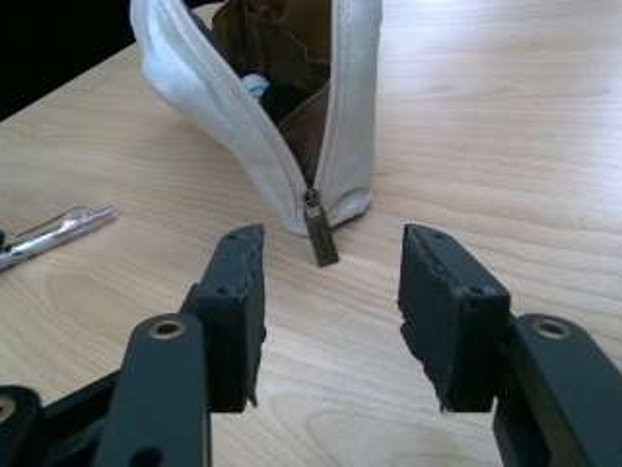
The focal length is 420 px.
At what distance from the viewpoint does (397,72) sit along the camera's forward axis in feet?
1.01

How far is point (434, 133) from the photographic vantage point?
0.24 meters

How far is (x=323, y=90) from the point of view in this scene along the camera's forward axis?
16.2 cm

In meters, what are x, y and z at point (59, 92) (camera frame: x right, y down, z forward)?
(-0.298, -0.167, 0.488)

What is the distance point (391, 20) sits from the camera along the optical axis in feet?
1.28

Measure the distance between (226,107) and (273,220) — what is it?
8.0cm

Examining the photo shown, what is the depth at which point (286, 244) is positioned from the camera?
203 millimetres

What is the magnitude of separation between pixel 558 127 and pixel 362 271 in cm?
13.2

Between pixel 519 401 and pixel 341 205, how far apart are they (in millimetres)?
133

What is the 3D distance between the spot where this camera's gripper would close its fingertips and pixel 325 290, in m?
0.07

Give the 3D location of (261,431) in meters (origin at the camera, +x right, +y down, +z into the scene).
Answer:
(-0.016, 0.066, 0.139)

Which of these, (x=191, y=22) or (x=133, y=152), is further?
(x=133, y=152)

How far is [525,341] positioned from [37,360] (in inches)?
7.92

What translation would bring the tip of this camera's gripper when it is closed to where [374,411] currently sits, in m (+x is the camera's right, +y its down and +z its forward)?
(0.015, 0.051, 0.023)

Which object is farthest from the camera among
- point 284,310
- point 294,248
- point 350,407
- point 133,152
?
point 133,152

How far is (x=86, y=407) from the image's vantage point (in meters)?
0.06

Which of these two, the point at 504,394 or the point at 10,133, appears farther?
the point at 10,133

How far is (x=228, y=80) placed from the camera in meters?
0.14

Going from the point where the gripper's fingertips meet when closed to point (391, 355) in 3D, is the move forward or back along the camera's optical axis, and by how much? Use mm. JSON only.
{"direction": "forward", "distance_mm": 36}

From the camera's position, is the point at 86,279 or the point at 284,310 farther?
the point at 86,279

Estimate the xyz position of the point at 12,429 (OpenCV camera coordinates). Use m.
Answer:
(-0.036, 0.023, 0.049)

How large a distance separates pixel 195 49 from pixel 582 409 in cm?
14.2

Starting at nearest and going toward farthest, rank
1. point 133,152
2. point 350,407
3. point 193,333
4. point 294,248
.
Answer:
point 193,333
point 350,407
point 294,248
point 133,152

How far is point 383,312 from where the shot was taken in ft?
0.53

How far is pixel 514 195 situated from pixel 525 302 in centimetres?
5.9

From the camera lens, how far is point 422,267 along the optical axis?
8.6cm

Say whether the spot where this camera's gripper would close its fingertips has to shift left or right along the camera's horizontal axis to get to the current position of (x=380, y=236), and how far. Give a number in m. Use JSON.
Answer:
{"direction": "right", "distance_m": 0.026}
